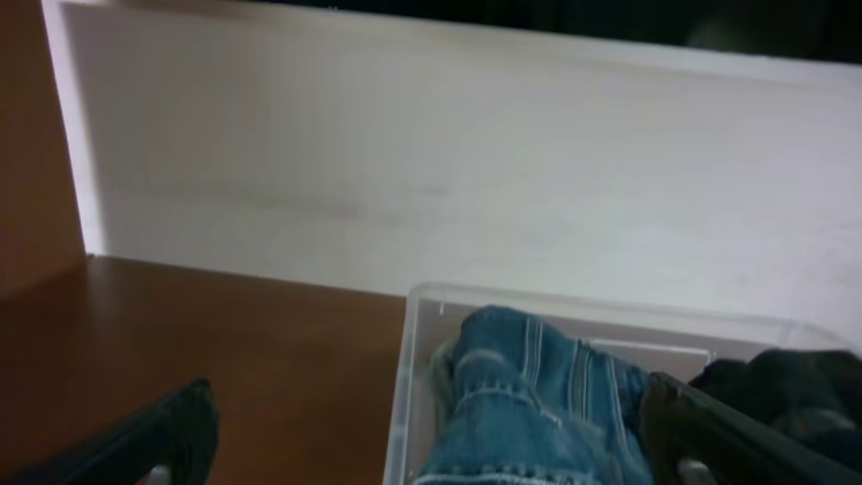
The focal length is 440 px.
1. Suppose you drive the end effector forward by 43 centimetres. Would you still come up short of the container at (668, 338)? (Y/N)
N
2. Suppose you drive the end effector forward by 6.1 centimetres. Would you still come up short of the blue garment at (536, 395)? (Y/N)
Y
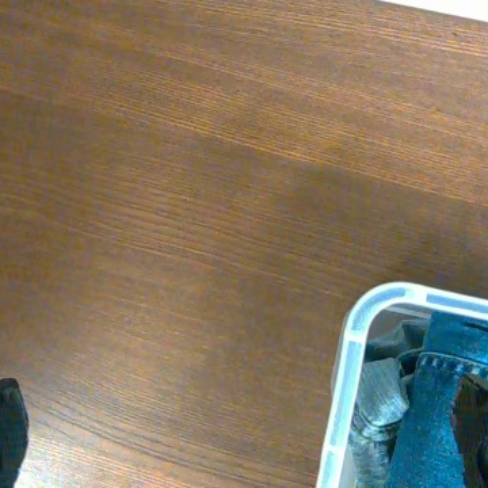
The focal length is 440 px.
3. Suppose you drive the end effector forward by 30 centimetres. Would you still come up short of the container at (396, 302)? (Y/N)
N
